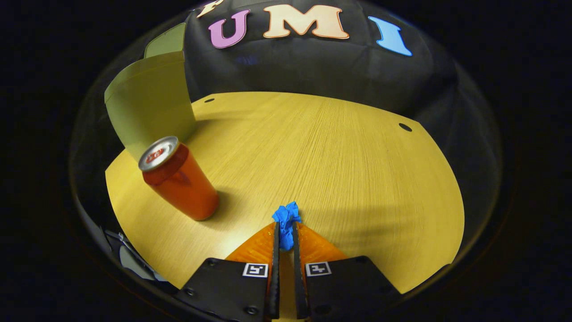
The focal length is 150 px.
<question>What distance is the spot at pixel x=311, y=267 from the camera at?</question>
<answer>6.3 centimetres</answer>
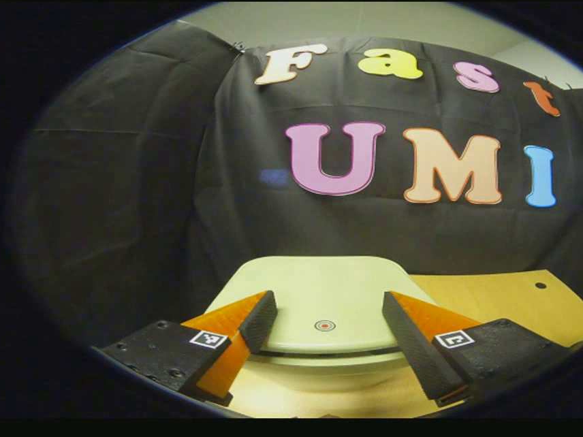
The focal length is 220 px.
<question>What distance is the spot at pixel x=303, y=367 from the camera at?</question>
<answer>11.8 centimetres</answer>
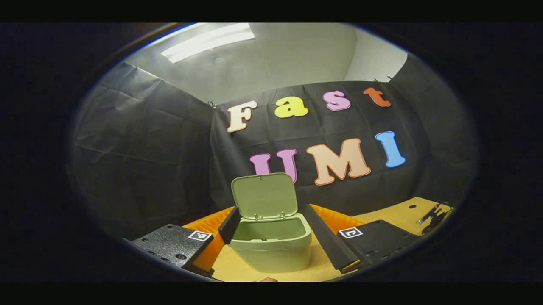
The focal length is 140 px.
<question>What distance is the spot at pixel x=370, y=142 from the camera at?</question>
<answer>67.7 centimetres</answer>
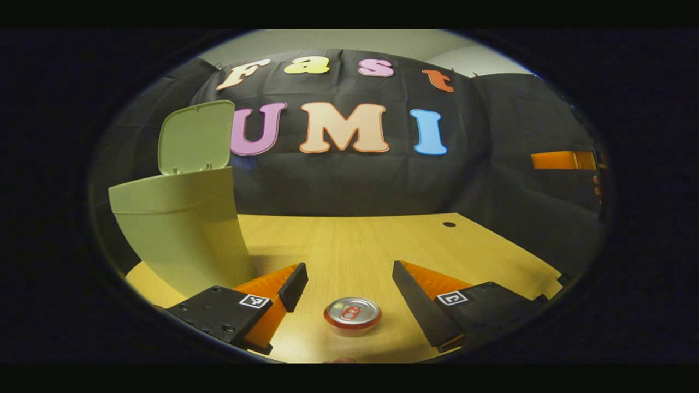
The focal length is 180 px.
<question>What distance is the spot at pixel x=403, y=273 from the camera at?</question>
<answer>12.2 centimetres</answer>
